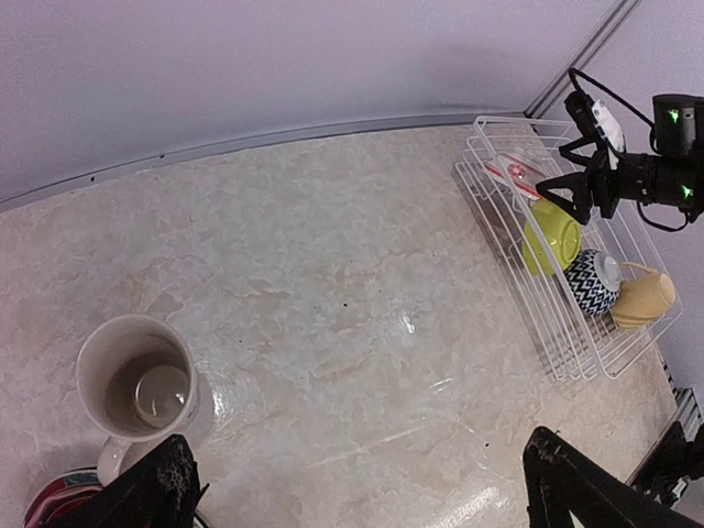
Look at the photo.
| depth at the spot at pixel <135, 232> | 41 cm |
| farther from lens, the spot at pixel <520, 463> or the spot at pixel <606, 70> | the spot at pixel <606, 70> |
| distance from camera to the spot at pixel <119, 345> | 27 cm |
